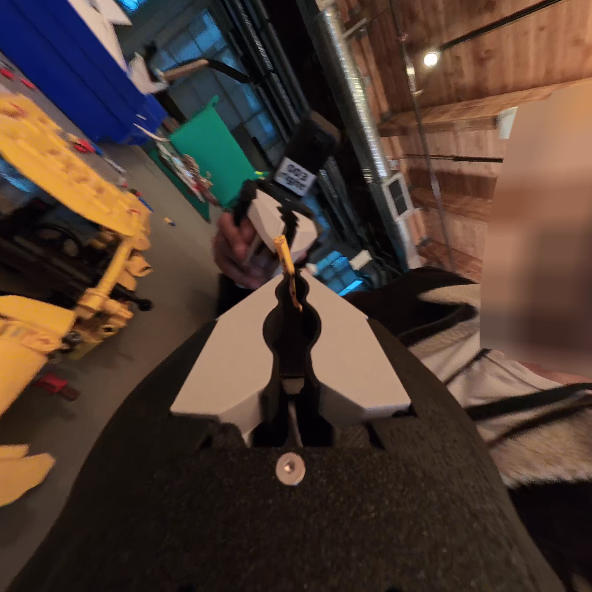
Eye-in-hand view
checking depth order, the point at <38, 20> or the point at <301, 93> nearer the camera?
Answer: The point at <38, 20> is nearer the lens.
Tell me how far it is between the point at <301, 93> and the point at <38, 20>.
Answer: 562.4cm
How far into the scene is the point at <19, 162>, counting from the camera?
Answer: Approximately 10.1cm.
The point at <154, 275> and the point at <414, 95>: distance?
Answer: I'd say 344.3cm.
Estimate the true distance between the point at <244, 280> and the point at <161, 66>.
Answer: Around 696.0cm, point to point.
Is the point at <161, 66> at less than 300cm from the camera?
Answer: no
